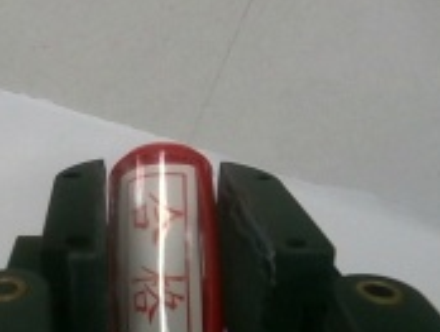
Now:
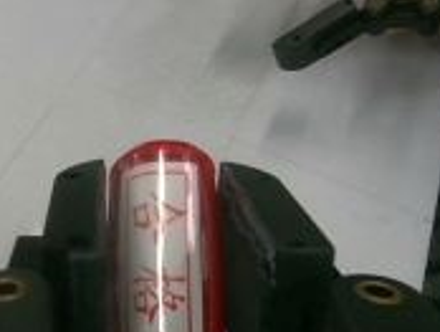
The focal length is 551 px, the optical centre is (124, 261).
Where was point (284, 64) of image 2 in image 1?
out of view
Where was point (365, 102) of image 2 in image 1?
out of view
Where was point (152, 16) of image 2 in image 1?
out of view
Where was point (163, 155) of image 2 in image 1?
moved
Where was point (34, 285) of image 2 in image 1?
on the gripper
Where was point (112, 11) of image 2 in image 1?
out of view
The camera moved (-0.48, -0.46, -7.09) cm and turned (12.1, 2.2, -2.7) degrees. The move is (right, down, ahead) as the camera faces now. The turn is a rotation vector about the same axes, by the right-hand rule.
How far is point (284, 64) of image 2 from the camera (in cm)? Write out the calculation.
Match in image 1: out of view, so can't triangulate
Depth by eye ≈ 27.0 cm
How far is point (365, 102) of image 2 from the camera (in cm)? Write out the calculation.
Match in image 1: out of view, so can't triangulate
Depth by eye ≈ 31.5 cm
